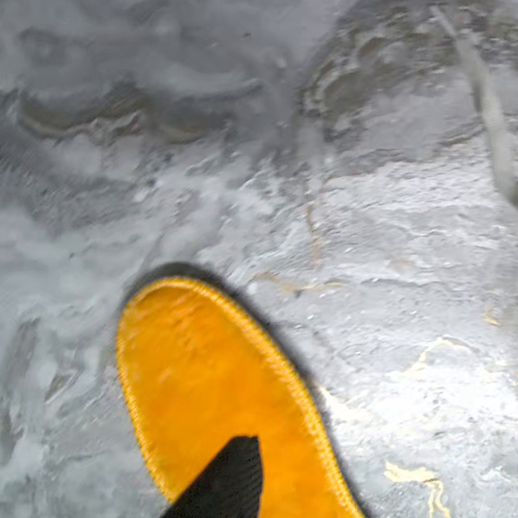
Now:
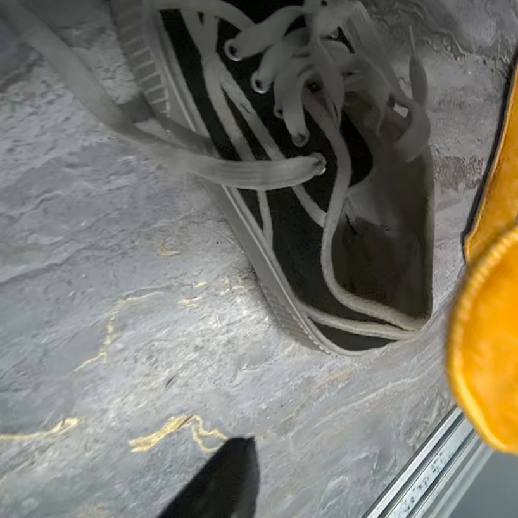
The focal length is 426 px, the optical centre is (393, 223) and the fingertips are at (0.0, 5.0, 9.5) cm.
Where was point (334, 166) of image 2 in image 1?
out of view
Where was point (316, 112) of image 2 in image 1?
out of view
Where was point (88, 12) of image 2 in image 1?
out of view
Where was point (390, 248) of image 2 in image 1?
out of view
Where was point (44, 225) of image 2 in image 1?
[424, 251]
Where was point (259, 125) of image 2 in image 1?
out of view
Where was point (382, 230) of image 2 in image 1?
out of view
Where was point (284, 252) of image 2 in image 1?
out of view
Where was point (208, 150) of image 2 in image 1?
out of view
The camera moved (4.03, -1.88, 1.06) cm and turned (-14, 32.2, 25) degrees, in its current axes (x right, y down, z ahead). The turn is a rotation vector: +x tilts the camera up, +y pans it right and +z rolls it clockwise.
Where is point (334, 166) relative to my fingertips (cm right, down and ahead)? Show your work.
In image 1: out of view, so can't triangulate
Depth ≈ 18.0 cm
Right of the camera = (x − centre x) × depth / focal length = (334 − 393) × 18.0 / 426 = -2.5 cm
Down from the camera = (y − centre y) × depth / focal length = (166 − 223) × 18.0 / 426 = -2.4 cm
From the fingertips = (right, down, depth) − fingertips = (-2.5, -2.4, 18.0) − (0.0, 5.0, 9.5) = (-2.5, -7.4, 8.5) cm
Would closing now pinch that exact spot? no
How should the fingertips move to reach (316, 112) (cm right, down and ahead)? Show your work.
In image 1: out of view, so can't triangulate
Depth ≈ 18.0 cm
Right of the camera ≈ -3.2 cm
Down from the camera ≈ -4.4 cm
From the fingertips = (right, down, depth) − fingertips = (-3.2, -4.4, 18.0) − (0.0, 5.0, 9.5) = (-3.2, -9.4, 8.5) cm
Would closing now pinch that exact spot? no
